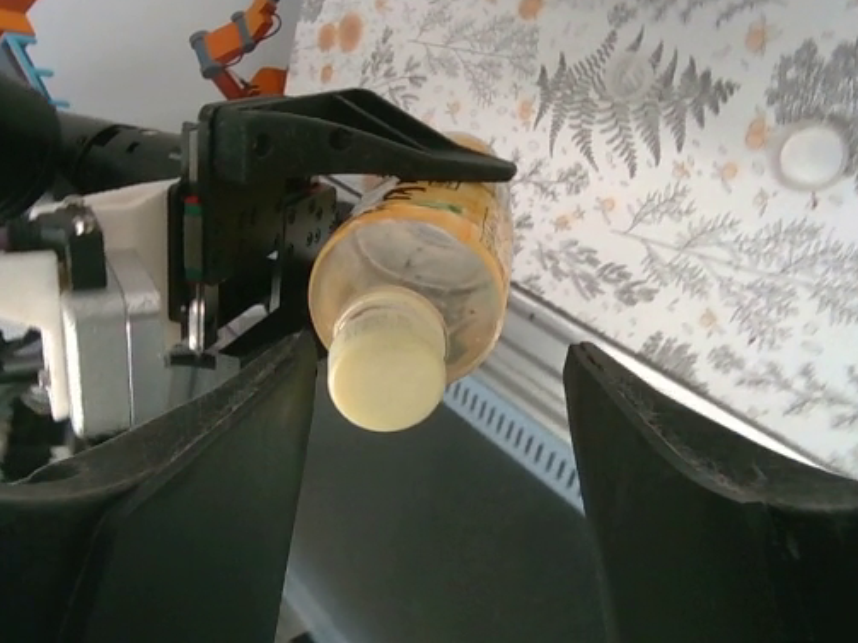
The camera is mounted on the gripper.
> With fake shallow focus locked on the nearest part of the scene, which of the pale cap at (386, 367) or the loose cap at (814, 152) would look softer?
The loose cap.
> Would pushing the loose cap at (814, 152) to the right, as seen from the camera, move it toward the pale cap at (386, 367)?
No.
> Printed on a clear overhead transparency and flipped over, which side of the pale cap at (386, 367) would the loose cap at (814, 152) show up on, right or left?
Left.
